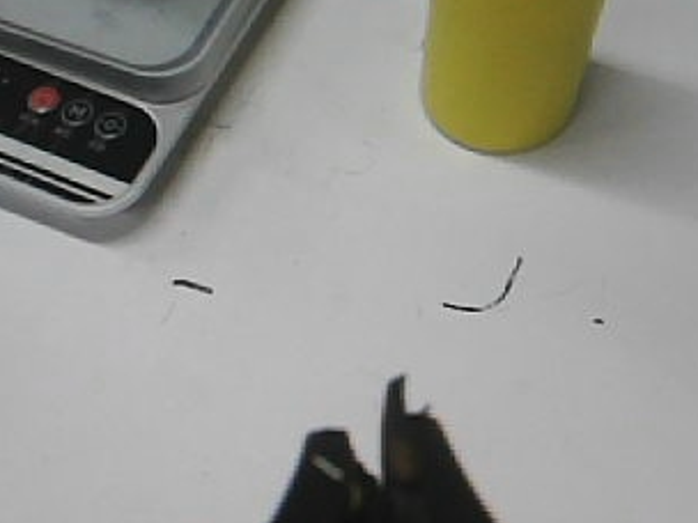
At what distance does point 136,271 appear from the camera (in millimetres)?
415

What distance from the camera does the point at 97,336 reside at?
0.401 meters

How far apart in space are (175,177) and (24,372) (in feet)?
0.307

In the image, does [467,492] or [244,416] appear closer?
[467,492]

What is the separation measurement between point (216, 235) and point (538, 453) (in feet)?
0.463

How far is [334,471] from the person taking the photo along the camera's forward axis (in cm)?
10.1

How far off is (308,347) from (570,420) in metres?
0.093

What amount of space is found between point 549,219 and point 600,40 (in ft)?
0.315

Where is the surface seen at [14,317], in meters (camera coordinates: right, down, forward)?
(-0.119, 0.020, 0.405)

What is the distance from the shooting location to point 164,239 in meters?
0.421

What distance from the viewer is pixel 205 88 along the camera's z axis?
437mm

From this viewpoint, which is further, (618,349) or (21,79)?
(21,79)

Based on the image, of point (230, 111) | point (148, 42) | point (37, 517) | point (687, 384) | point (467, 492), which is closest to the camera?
point (467, 492)

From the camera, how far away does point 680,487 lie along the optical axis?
0.375m

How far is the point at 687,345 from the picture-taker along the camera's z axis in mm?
402

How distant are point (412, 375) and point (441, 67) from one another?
0.380 ft

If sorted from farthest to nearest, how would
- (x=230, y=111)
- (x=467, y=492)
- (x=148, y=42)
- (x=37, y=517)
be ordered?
(x=230, y=111)
(x=148, y=42)
(x=37, y=517)
(x=467, y=492)

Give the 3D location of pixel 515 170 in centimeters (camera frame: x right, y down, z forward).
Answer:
(6.5, -3.6, 44.0)

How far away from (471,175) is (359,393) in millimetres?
102

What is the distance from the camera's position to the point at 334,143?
17.53 inches

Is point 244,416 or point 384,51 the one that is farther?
point 384,51

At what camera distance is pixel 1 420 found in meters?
0.385

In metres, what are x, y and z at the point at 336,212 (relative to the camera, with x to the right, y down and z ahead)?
(-0.005, -0.019, 0.429)
